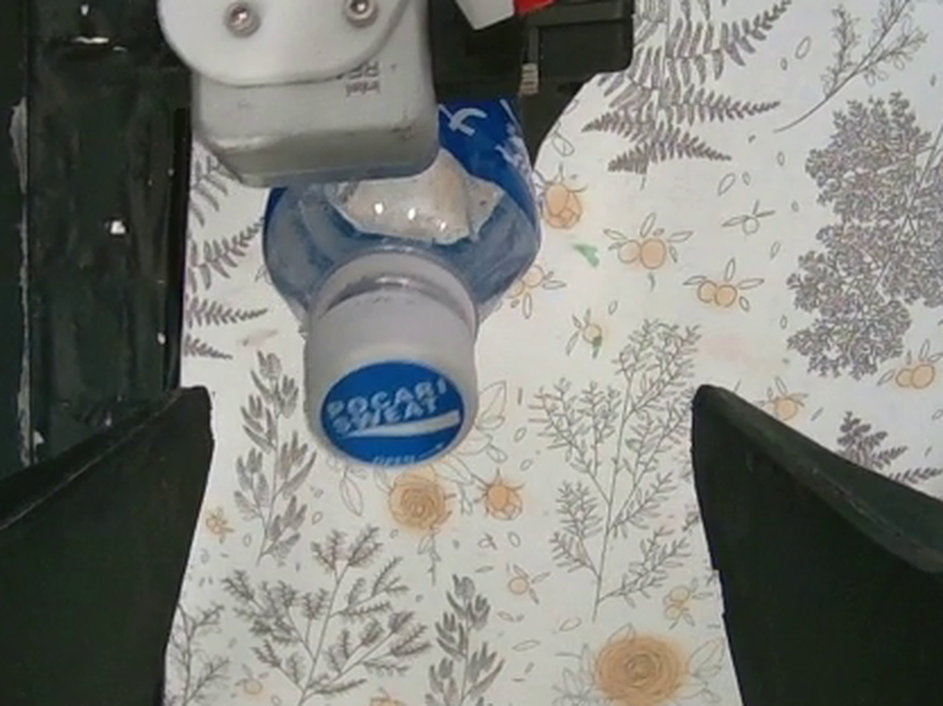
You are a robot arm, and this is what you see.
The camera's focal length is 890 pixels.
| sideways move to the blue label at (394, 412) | left by 0.01 m |
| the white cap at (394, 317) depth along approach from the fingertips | 0.01 m |
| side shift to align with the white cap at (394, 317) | left by 0.01 m |
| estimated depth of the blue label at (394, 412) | 0.15 m |
